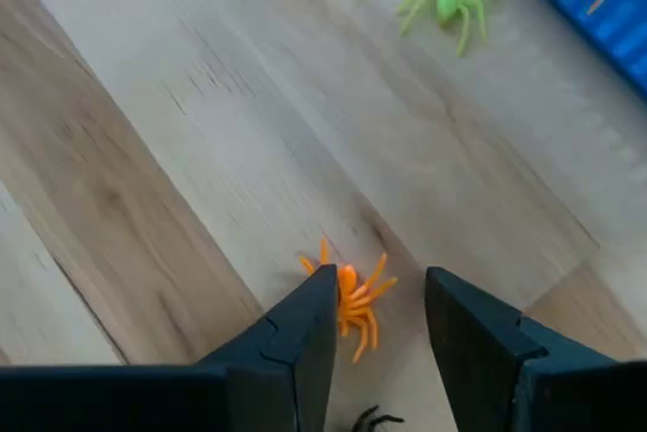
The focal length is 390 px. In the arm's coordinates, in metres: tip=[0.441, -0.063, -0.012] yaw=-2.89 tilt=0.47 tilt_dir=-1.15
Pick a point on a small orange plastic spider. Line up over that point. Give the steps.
Small orange plastic spider: pixel (354, 301)
Spot straight below the gripper: (385, 283)
Offset right in the picture ≈ -0.009 m
Offset up in the picture ≈ -0.004 m
Picture right, in the arm's axes = (cos(yaw), sin(yaw)) = (cos(-2.89), sin(-2.89)) = (-0.969, -0.249)
Picture up, in the arm's axes = (-sin(yaw), cos(yaw)) = (0.249, -0.969)
Move = offset right × picture right + offset up × picture up = -0.009 × (-0.969, -0.249) + (-0.004) × (0.249, -0.969) = (0.008, 0.006) m
Goal = tip + move = (0.441, -0.063) + (0.008, 0.006) = (0.449, -0.057) m
Distance to move = √(0.008² + 0.006²) = 0.010 m
Already lined up (within 0.02 m)? 0.010 < 0.02, so yes
